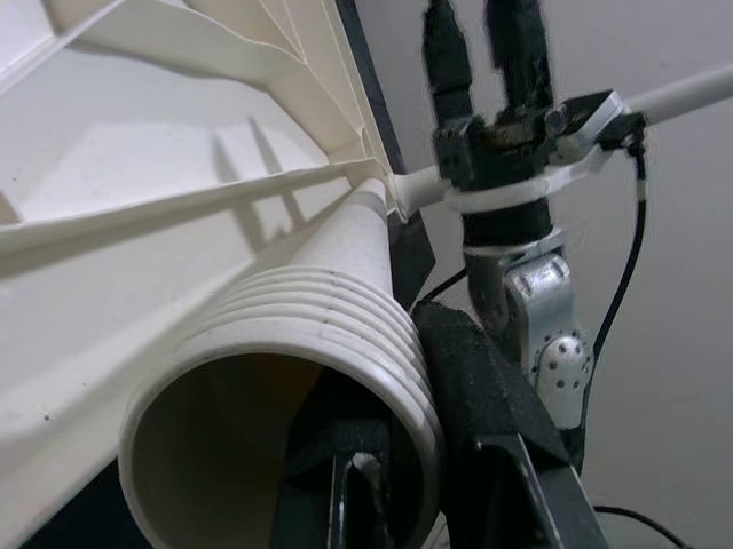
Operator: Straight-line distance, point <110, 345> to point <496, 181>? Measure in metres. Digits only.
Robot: 0.211
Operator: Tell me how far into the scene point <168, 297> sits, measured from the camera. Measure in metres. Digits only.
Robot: 0.151
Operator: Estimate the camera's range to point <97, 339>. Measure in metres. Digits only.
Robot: 0.125
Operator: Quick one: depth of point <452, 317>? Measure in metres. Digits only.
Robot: 0.082
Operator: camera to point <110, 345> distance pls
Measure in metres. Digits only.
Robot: 0.128
